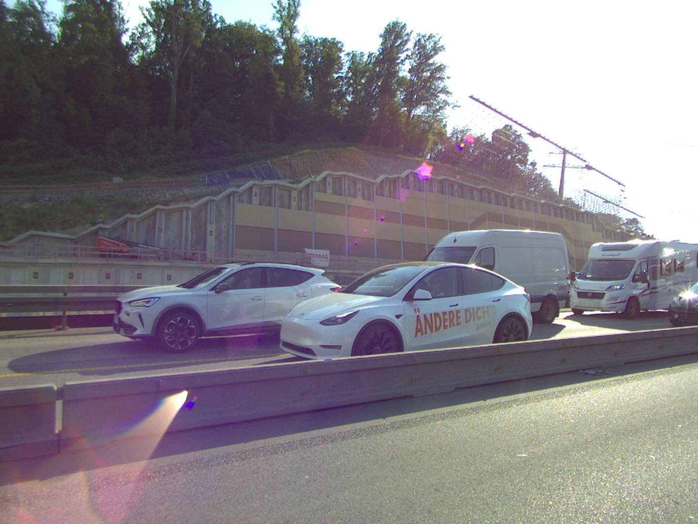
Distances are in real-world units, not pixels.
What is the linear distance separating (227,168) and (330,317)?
2431 inches

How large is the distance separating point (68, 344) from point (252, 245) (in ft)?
142

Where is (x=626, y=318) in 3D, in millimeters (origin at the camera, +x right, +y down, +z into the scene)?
(8832, 1745, 15787)

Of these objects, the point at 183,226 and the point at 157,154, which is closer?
the point at 183,226

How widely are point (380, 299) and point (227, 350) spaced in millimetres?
3015

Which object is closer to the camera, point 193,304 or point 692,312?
point 193,304

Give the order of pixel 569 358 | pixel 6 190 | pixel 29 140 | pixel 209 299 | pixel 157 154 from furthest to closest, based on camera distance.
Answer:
1. pixel 157 154
2. pixel 29 140
3. pixel 6 190
4. pixel 209 299
5. pixel 569 358

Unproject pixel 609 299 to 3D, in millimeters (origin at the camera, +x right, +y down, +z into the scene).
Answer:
(8829, 1237, 16768)

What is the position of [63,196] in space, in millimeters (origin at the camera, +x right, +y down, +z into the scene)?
(-29794, -6500, 48594)

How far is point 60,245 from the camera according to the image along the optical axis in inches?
1638

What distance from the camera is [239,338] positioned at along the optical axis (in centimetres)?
937

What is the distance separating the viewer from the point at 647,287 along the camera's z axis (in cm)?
1774

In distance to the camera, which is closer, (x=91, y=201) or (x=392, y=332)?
(x=392, y=332)

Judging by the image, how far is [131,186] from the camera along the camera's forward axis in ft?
173

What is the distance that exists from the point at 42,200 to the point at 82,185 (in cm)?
445

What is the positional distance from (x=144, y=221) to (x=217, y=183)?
938cm

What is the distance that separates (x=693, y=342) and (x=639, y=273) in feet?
24.9

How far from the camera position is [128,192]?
51.6 m

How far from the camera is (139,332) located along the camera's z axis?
767 cm

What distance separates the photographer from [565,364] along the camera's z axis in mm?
7436

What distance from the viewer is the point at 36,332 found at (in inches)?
370

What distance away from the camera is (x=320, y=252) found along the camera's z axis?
169ft

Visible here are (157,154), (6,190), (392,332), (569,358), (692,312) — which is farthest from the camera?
(157,154)
